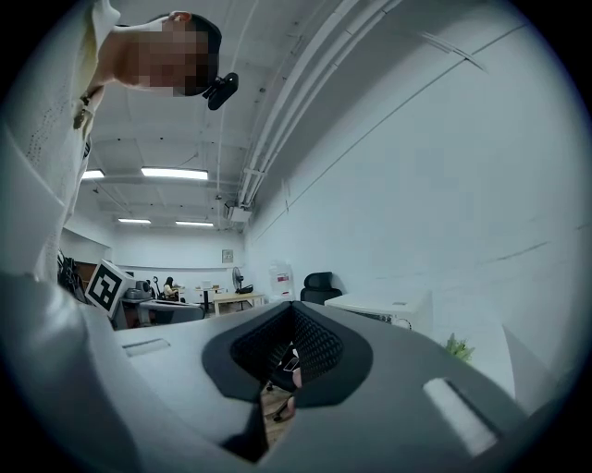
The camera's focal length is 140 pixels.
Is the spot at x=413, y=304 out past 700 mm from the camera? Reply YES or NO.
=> NO.
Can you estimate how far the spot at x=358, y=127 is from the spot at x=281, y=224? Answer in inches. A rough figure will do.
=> Somewhere around 70 in.
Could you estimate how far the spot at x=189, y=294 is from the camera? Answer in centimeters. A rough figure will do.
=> It's about 417 cm away.
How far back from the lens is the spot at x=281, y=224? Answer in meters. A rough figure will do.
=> The depth is 2.37 m.
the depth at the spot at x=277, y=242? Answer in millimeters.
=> The camera is 2489 mm from the spot at x=277, y=242.
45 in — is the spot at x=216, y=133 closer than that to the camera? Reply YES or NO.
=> NO.
